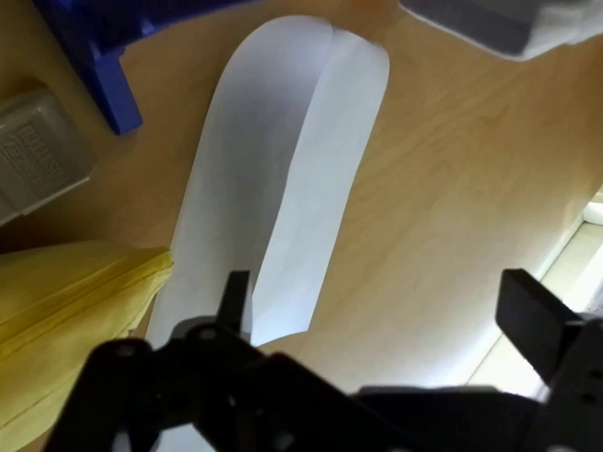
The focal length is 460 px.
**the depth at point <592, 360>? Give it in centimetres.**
9.7

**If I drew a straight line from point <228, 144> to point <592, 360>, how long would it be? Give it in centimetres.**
22.0

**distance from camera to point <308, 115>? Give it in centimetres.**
26.4

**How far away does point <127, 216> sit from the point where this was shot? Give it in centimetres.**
25.3

